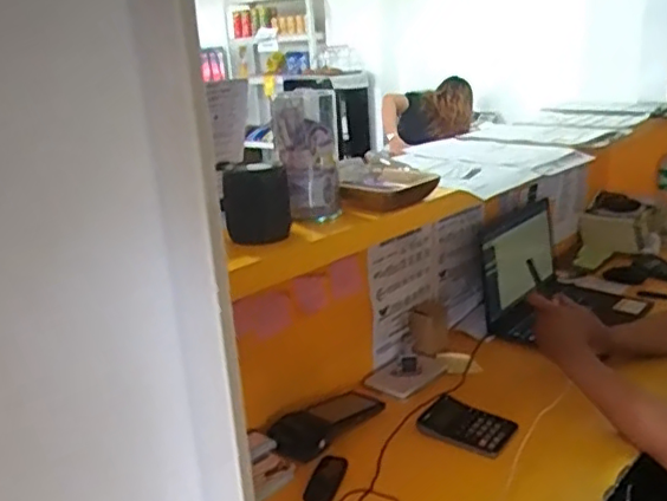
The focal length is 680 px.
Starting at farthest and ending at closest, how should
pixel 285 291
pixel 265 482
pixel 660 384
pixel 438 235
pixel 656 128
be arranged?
pixel 656 128 > pixel 438 235 > pixel 660 384 > pixel 285 291 > pixel 265 482

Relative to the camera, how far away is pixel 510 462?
0.988 m

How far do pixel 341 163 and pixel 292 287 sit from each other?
219 millimetres

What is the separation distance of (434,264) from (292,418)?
1.575ft

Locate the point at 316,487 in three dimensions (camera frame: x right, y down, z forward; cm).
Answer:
(-2.4, 33.4, 95.2)

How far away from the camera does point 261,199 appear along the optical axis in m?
0.928

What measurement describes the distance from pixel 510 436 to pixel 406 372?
0.796 ft

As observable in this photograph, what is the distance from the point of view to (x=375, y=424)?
1.084 metres

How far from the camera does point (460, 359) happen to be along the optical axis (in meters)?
1.301

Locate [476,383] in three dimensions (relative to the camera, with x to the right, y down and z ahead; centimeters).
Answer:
(25.8, 24.1, 122.2)

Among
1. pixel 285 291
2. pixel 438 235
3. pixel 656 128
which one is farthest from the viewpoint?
pixel 656 128

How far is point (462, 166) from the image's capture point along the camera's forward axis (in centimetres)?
124.9

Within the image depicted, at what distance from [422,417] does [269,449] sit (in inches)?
10.08

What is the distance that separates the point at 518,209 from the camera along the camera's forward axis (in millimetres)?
1461

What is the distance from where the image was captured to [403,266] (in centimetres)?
132.2

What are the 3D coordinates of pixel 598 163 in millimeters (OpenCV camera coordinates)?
(741, -243, 1885)

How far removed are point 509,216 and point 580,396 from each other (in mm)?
487

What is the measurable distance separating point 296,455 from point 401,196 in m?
0.419

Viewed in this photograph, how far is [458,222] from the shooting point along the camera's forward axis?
4.501ft

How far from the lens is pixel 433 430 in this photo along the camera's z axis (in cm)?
107.2

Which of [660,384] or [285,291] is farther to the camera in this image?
[660,384]

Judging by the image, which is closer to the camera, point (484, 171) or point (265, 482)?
point (265, 482)

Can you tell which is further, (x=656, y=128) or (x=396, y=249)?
(x=656, y=128)
